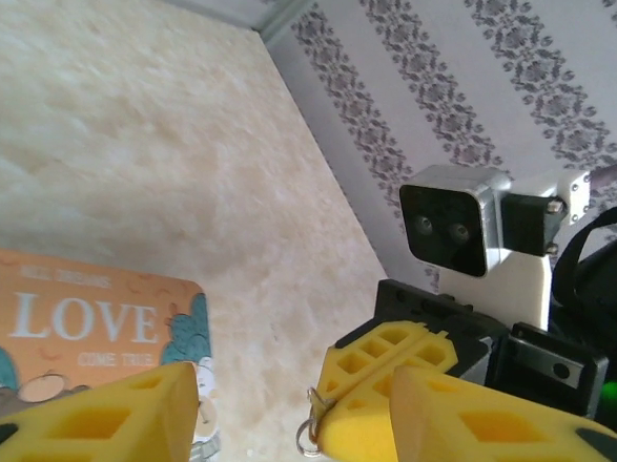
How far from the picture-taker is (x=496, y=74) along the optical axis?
65.2cm

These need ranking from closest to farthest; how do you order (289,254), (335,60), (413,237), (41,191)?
(413,237) < (41,191) < (289,254) < (335,60)

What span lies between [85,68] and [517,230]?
0.44 m

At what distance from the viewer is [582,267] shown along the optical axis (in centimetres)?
22.1

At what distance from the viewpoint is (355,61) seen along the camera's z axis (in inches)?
30.01

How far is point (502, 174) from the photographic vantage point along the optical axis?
0.557 ft

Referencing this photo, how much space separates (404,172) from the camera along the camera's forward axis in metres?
0.75

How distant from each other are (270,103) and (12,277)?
0.54m

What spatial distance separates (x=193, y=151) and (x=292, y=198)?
17.0cm

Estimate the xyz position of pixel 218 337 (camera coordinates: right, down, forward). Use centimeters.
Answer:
(-8.8, 10.4, 39.7)

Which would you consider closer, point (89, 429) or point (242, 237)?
point (89, 429)

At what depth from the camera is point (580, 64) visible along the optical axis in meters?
0.59

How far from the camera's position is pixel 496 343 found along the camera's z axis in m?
0.17

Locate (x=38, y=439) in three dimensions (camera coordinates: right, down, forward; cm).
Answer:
(-4.0, 3.1, 5.9)

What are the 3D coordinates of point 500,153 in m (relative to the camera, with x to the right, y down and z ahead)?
(0.305, -0.123, 0.668)

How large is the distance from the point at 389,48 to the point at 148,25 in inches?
15.90

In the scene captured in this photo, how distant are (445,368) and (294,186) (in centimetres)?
49.5

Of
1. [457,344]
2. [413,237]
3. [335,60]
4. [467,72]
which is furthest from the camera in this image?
[335,60]

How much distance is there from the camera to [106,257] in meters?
0.35

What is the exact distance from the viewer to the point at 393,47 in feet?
2.38

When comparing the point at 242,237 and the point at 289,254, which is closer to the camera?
the point at 242,237

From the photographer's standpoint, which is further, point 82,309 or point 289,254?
point 289,254

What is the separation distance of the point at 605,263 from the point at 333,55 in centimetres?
67.5
